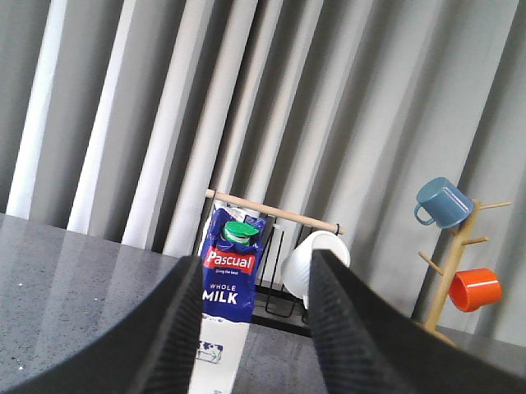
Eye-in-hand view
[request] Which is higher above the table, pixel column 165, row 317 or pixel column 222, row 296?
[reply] pixel column 165, row 317
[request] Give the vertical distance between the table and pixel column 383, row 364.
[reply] 26.6 centimetres
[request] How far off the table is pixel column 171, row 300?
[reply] 25.6 centimetres
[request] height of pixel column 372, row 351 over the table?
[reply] 26.6 centimetres
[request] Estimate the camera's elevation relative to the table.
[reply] 29.8 centimetres
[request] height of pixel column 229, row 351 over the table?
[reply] 7.7 centimetres
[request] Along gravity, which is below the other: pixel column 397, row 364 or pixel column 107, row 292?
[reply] pixel column 107, row 292
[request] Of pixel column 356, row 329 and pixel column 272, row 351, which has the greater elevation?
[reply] pixel column 356, row 329
